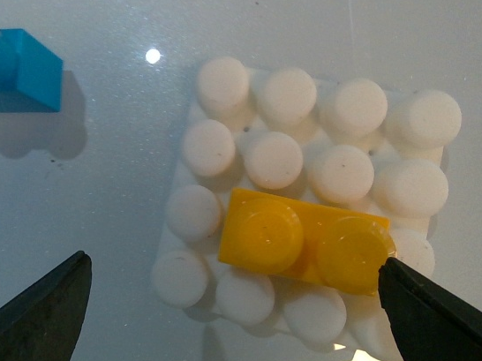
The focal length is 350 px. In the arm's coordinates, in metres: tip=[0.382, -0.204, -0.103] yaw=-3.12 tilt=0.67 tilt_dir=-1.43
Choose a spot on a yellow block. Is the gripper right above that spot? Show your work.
Yellow block: pixel (314, 244)
Going straight down, the gripper lands at: (231, 261)
Error right in the picture ≈ 0.031 m
Error up in the picture ≈ 0.006 m
Picture right, in the arm's axes = (cos(yaw), sin(yaw)) = (cos(-3.12), sin(-3.12)) = (-1.000, -0.022)
Picture up, in the arm's axes = (-sin(yaw), cos(yaw)) = (0.022, -1.000)
Move = error right × picture right + error up × picture up = 0.031 × (-1.000, -0.022) + 0.006 × (0.022, -1.000) = (-0.031, -0.007) m
Goal = tip + move = (0.382, -0.204) + (-0.031, -0.007) = (0.351, -0.211) m
Distance to move = √((-0.031)² + (-0.007)²) = 0.032 m
Lined up (within 0.02 m)? 0.032 ≥ 0.02, so no
